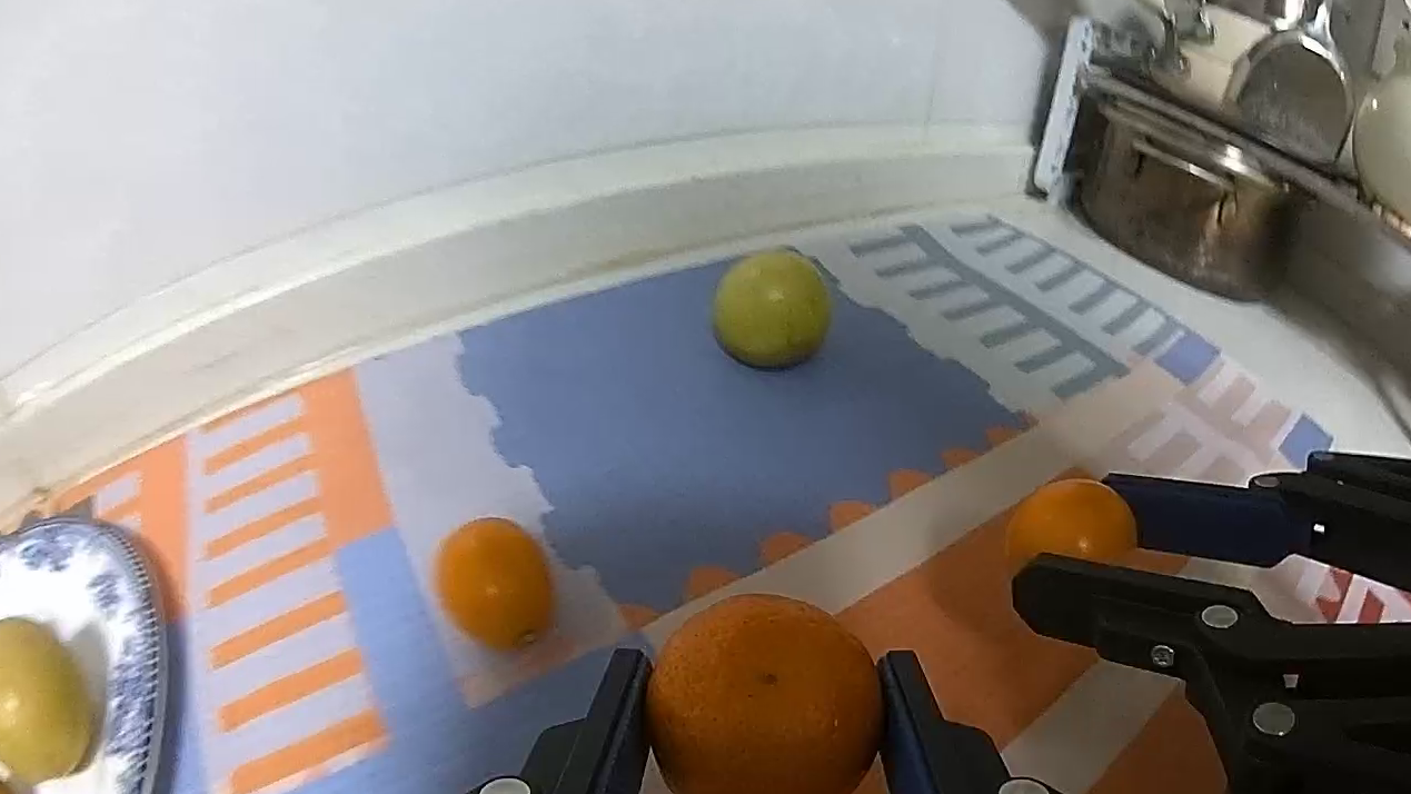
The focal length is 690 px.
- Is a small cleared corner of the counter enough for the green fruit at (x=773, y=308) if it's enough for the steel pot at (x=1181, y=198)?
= yes
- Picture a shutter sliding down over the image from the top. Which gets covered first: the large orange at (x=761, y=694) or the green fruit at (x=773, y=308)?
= the green fruit
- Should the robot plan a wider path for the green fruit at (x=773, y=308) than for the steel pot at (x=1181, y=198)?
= no
